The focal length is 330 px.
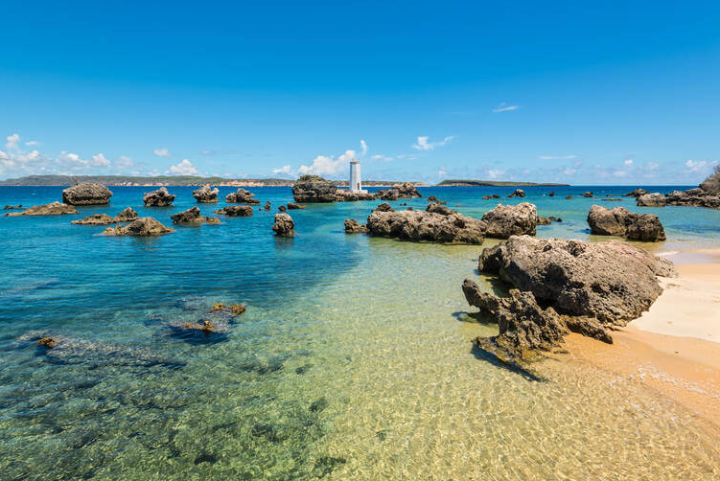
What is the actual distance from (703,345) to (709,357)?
68 centimetres

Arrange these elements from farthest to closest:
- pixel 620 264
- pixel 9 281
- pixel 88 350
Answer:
pixel 9 281, pixel 620 264, pixel 88 350

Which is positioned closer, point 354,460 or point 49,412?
point 354,460

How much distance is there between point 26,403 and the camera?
6.48m

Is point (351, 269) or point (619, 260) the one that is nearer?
point (619, 260)

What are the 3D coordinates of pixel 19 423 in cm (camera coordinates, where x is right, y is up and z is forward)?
(-616, -333, 594)

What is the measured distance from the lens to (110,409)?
638 centimetres

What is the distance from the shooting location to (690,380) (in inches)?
277

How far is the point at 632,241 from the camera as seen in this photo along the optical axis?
87.8 ft

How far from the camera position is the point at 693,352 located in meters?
8.12

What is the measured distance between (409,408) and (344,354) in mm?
2625

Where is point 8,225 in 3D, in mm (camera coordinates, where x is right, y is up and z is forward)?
(-42023, 1751, 39146)

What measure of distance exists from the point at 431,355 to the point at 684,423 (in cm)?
471

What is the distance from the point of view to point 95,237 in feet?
98.0

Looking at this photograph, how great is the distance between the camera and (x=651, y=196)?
74.0 metres

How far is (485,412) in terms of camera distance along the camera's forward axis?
6.36 meters

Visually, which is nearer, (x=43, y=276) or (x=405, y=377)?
(x=405, y=377)

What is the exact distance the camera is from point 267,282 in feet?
52.0

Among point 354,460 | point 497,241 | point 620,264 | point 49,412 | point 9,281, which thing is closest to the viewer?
point 354,460

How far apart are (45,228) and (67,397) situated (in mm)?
41621

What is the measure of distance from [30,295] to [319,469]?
15.0 metres

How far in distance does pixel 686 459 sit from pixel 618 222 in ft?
102

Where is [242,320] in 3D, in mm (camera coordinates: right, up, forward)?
(-3920, -2664, 10949)
